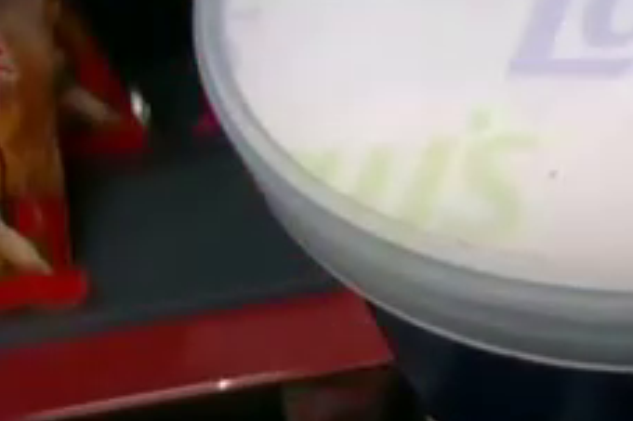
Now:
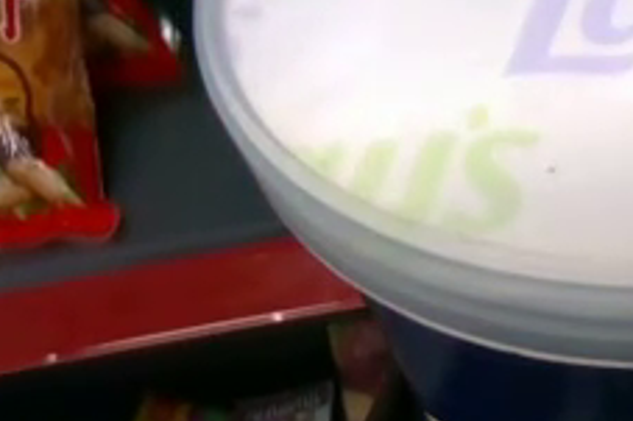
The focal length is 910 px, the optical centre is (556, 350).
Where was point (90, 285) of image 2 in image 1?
[56, 350]
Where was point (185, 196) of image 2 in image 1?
[151, 265]
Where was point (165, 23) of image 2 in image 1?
[136, 98]
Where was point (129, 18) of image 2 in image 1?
[102, 93]
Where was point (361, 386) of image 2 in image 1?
out of view
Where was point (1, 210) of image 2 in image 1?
out of view
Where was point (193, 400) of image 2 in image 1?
out of view
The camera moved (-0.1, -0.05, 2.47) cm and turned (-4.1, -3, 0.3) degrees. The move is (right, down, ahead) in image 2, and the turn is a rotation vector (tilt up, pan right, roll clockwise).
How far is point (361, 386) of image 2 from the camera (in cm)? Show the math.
In image 1: out of view, so can't triangulate
Depth by eye ≈ 86.7 cm
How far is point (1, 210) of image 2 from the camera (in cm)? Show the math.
In image 1: out of view, so can't triangulate
Depth by eye ≈ 43.8 cm
